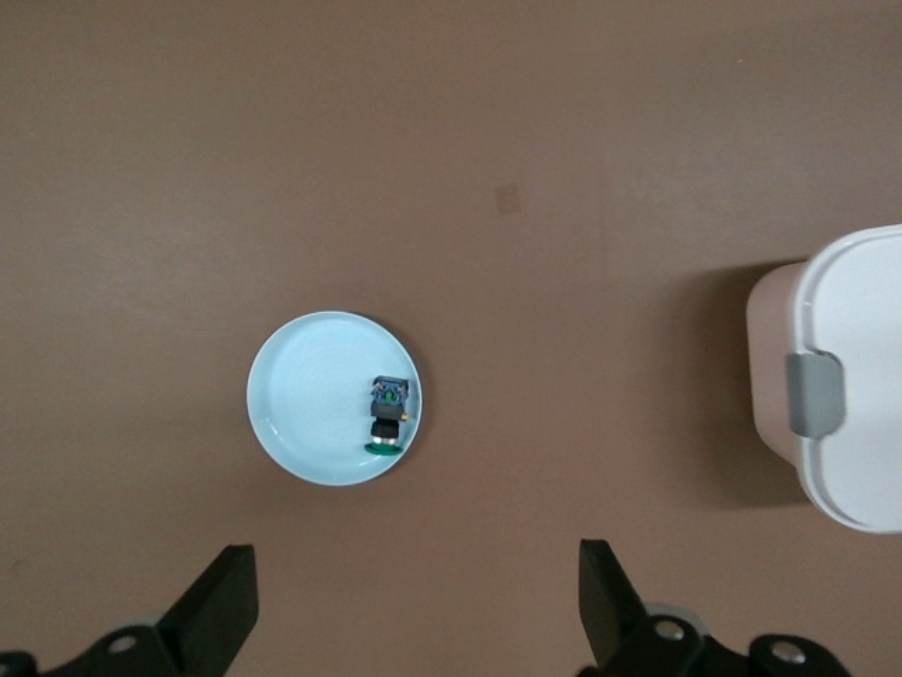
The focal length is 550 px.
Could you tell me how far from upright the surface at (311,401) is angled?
roughly 89 deg
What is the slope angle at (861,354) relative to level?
roughly 2 deg
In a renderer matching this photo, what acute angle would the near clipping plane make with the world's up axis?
roughly 84 deg
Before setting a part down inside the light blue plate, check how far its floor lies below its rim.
roughly 1.7 cm
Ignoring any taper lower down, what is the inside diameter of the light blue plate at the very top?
roughly 17.4 cm
